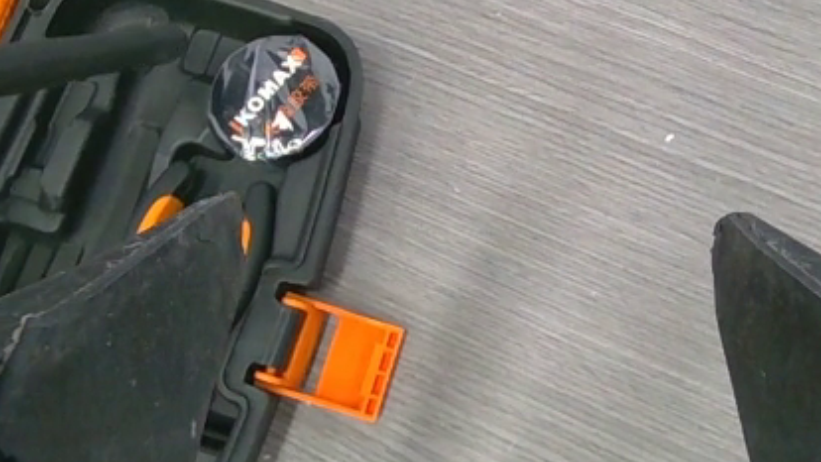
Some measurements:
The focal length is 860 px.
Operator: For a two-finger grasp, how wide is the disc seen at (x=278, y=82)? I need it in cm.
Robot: roughly 5 centimeters
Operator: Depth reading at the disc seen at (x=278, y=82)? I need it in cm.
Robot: I'd say 35 centimeters.
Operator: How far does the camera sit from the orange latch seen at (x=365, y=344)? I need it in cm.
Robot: It's roughly 33 centimeters from the lens.
